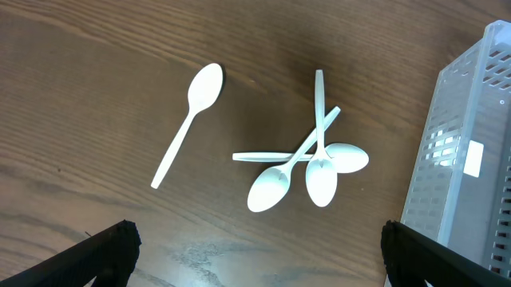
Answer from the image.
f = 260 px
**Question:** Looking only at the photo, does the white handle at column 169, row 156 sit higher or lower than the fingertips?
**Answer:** Higher

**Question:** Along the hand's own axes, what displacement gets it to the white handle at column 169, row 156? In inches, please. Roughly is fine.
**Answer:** 4 inches to the left, 3 inches down, 8 inches forward

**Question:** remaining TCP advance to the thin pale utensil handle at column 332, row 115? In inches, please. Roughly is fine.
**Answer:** 10 inches

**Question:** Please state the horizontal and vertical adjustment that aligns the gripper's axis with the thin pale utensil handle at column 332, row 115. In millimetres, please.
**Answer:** 96 millimetres to the right, 40 millimetres down

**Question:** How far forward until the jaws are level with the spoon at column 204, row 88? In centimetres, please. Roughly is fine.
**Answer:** 25 centimetres

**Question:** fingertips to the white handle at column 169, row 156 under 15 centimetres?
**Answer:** No

